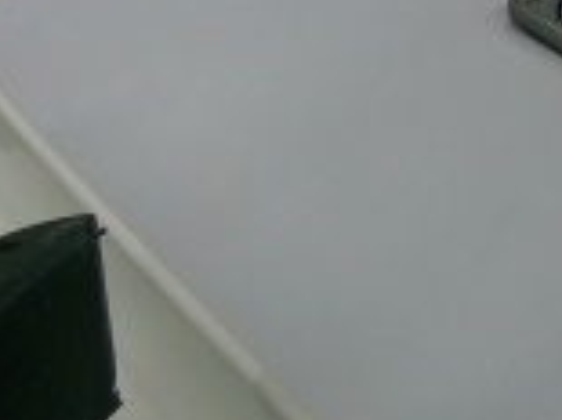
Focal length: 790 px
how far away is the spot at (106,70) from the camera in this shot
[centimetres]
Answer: Looks like 34.6 centimeters.
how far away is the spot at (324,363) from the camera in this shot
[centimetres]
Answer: Looks like 22.9 centimeters.
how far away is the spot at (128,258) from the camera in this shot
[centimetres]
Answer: Looks like 14.1 centimeters.
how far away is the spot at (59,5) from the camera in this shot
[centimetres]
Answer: Looks like 38.9 centimeters.
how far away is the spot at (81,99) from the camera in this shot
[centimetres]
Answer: Looks like 33.4 centimeters.
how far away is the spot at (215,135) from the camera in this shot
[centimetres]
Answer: Looks like 30.8 centimeters.
